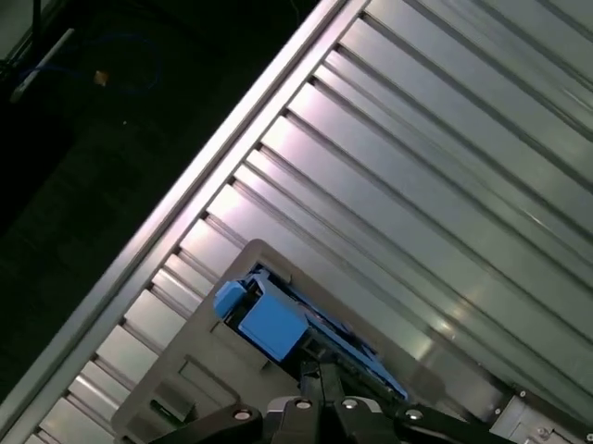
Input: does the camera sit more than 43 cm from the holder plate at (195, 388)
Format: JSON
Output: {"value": false}
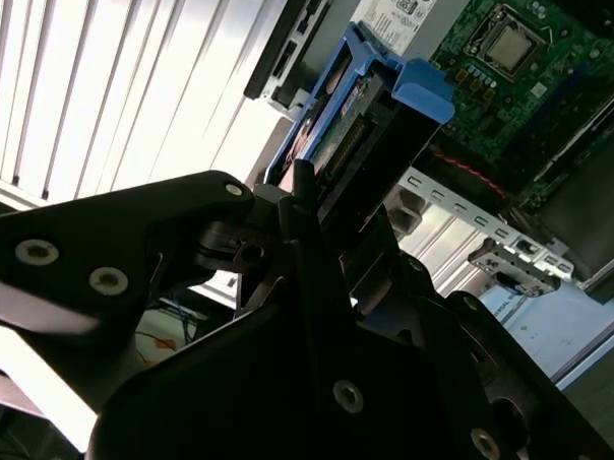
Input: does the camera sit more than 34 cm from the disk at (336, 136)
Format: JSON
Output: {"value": false}
